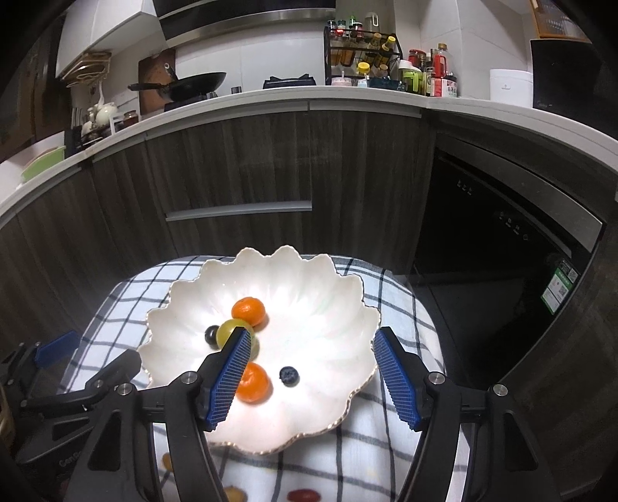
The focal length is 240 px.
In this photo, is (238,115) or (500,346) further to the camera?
(238,115)

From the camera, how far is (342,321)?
0.29 m

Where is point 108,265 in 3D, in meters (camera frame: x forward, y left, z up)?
(0.829, 0.974, 0.004)

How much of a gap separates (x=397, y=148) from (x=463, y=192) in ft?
0.92

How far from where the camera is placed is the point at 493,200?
390mm

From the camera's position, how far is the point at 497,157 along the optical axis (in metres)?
0.34

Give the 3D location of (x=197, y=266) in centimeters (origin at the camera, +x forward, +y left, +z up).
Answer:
(43.8, 22.9, -0.1)

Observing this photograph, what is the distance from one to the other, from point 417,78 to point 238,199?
0.84 metres

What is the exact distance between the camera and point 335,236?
88.4cm

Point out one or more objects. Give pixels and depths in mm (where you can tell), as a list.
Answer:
- blueberry (289,374): 242 mm
- black appliance (502,231): 374 mm
- green fruit (231,329)
- white scalloped bowl (309,278): 339 mm

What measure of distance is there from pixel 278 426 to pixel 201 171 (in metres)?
0.79

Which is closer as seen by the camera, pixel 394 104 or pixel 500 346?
pixel 500 346

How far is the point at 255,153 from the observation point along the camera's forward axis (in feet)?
2.26

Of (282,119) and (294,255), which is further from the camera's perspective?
(282,119)

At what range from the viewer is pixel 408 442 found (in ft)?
0.59

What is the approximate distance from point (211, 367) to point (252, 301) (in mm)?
224

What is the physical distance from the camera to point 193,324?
30.2 centimetres

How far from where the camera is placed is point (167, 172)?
70.1 centimetres
